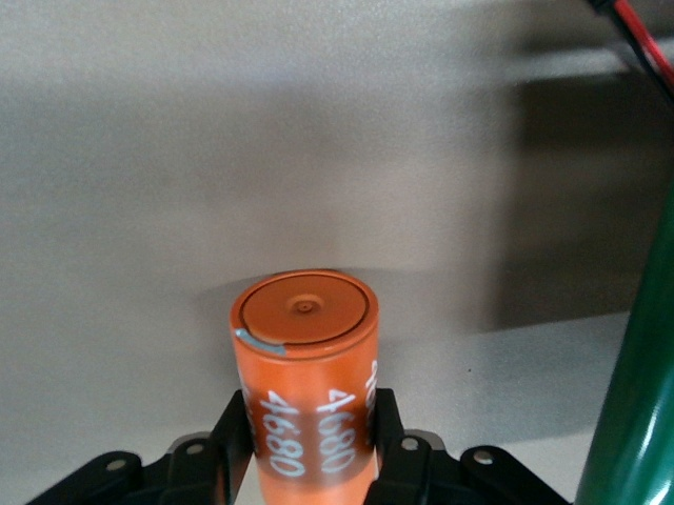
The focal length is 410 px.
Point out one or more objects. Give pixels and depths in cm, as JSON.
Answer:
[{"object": "orange cylinder", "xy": [305, 389], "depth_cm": 11.5}]

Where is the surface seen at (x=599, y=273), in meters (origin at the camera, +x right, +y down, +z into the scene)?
(0.101, 0.006, 0.158)

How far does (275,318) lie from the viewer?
12.2 centimetres

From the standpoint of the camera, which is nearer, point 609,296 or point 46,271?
point 46,271

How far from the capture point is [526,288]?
0.523 feet

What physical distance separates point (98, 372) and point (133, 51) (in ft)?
0.37

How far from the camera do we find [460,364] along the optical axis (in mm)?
174

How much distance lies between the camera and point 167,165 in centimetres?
12.3

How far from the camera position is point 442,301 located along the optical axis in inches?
6.22

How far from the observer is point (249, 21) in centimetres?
10.9

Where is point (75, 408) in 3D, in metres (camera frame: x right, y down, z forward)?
(-0.104, 0.059, 0.158)

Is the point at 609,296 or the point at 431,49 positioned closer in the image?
the point at 431,49

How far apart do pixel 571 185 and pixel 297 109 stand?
0.10 m

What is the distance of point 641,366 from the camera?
0.10 m

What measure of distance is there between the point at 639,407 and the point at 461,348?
0.07m

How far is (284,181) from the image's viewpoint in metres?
0.13

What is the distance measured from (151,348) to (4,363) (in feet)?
0.17
